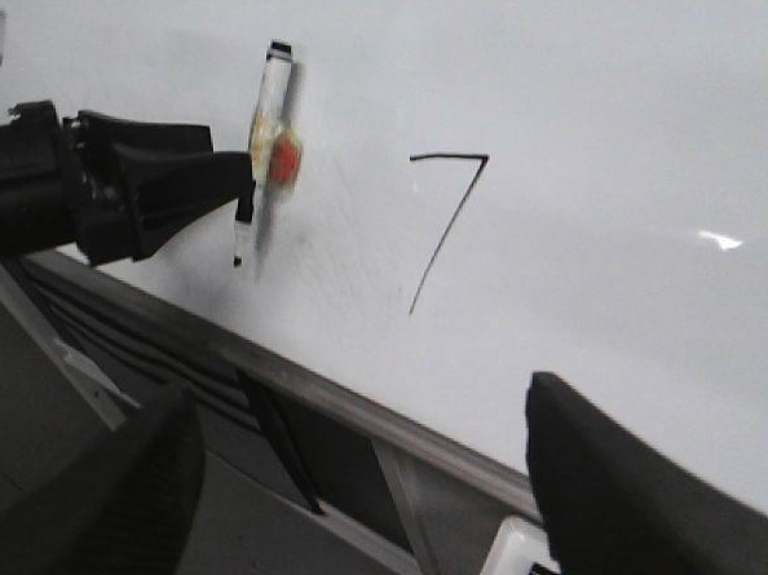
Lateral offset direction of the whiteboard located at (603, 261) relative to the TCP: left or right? Right.
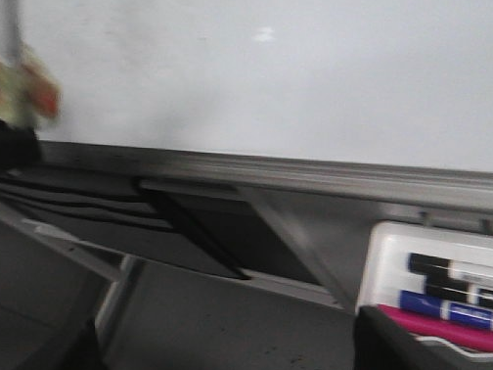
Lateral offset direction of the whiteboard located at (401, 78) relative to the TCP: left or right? Right.
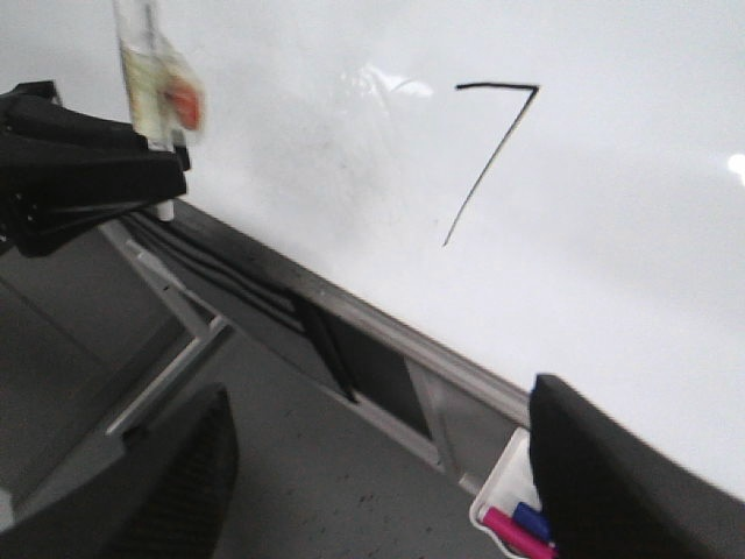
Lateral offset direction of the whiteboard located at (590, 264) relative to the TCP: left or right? Right.
